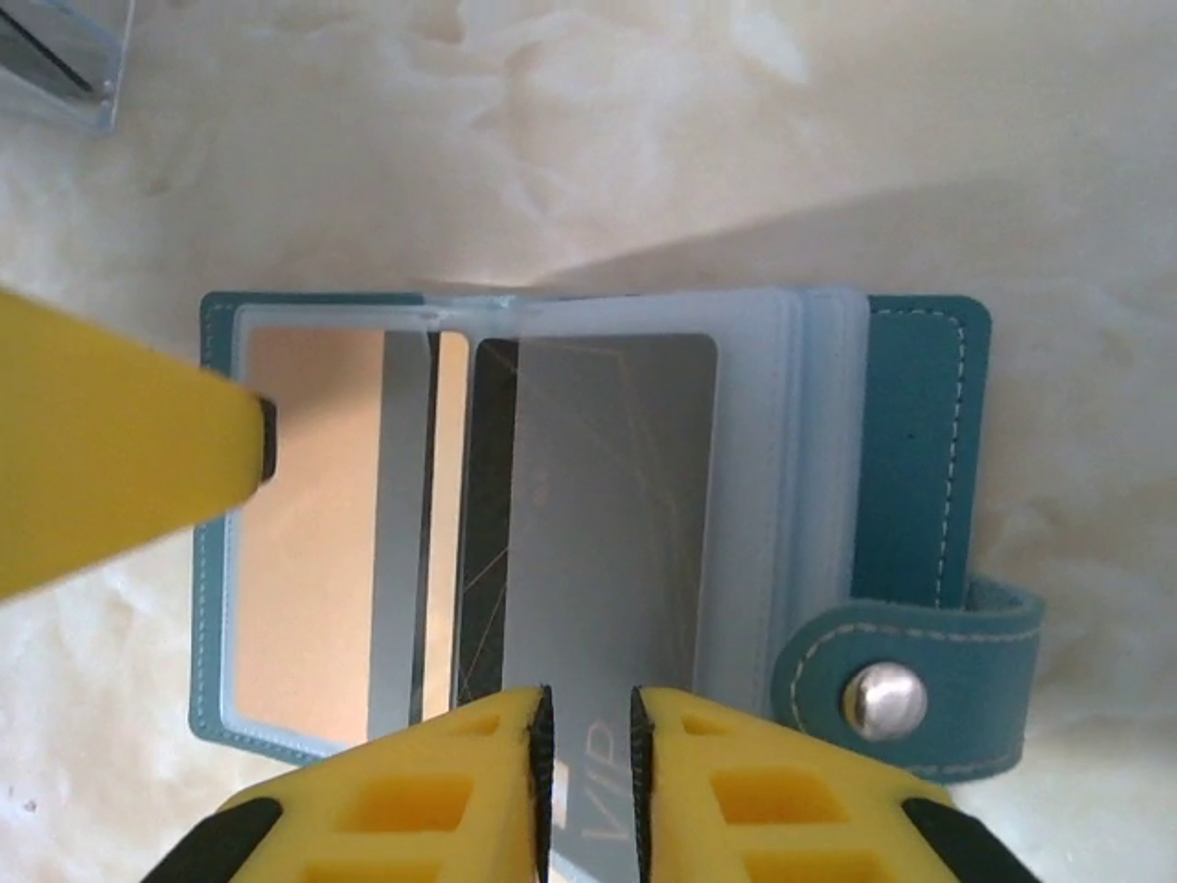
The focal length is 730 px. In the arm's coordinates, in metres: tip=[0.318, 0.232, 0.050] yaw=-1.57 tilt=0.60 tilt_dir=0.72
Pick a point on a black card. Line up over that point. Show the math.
Black card: at (488, 534)
Where the gripper would land: (638, 682)
Gap right in the picture: about -0.033 m
Gap up in the picture: about 0.019 m
Picture right, in the arm's axes = (cos(yaw), sin(yaw)) = (cos(-1.57), sin(-1.57)) = (0.001, -1.000)
Picture up, in the arm's axes = (-sin(yaw), cos(yaw)) = (1.000, 0.001)
Move = gap right * picture right + gap up * picture up = -0.033 * (0.001, -1.000) + 0.019 * (1.000, 0.001) = (0.019, 0.033) m
Goal = tip + move = (0.318, 0.232) + (0.019, 0.033) = (0.337, 0.265) m
Distance to move = sqrt(0.019^2 + 0.033^2) = 0.038 m
Already lined up (within 0.02 m)? 0.038 >= 0.02, so no
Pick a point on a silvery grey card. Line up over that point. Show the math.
Silvery grey card: at (617, 534)
Where the gripper would land: (638, 682)
Gap right in the picture: about -0.004 m
Gap up in the picture: about 0.022 m
Picture right, in the arm's axes = (cos(yaw), sin(yaw)) = (cos(-1.57), sin(-1.57)) = (0.001, -1.000)
Picture up, in the arm's axes = (-sin(yaw), cos(yaw)) = (1.000, 0.001)
Move = gap right * picture right + gap up * picture up = -0.004 * (0.001, -1.000) + 0.022 * (1.000, 0.001) = (0.022, 0.004) m
Goal = tip + move = (0.318, 0.232) + (0.022, 0.004) = (0.340, 0.236) m
Distance to move = sqrt(0.022^2 + 0.004^2) = 0.022 m
Already lined up (within 0.02 m)? 0.022 >= 0.02, so no
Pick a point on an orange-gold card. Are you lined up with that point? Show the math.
Orange-gold card: at (313, 552)
Where the gripper would land: (638, 682)
Gap right in the picture: about -0.076 m
Gap up in the picture: about 0.013 m
Picture right, in the arm's axes = (cos(yaw), sin(yaw)) = (cos(-1.57), sin(-1.57)) = (0.001, -1.000)
Picture up, in the arm's axes = (-sin(yaw), cos(yaw)) = (1.000, 0.001)
Move = gap right * picture right + gap up * picture up = -0.076 * (0.001, -1.000) + 0.013 * (1.000, 0.001) = (0.013, 0.076) m
Goal = tip + move = (0.318, 0.232) + (0.013, 0.076) = (0.331, 0.308) m
Distance to move = sqrt(0.013^2 + 0.076^2) = 0.077 m
Lined up (within 0.02 m)? 0.077 >= 0.02, so no
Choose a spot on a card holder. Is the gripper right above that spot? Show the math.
Card holder: at (911, 479)
Where the gripper would land: (638, 682)
Gap right in the picture: about 0.038 m
Gap up in the picture: about 0.030 m
Picture right, in the arm's axes = (cos(yaw), sin(yaw)) = (cos(-1.57), sin(-1.57)) = (0.001, -1.000)
Picture up, in the arm's axes = (-sin(yaw), cos(yaw)) = (1.000, 0.001)
Move = gap right * picture right + gap up * picture up = 0.038 * (0.001, -1.000) + 0.030 * (1.000, 0.001) = (0.030, -0.038) m
Goal = tip + move = (0.318, 0.232) + (0.030, -0.038) = (0.348, 0.194) m
Distance to move = sqrt(0.030^2 + (-0.038)^2) = 0.048 m
Lined up (within 0.02 m)? 0.048 >= 0.02, so no
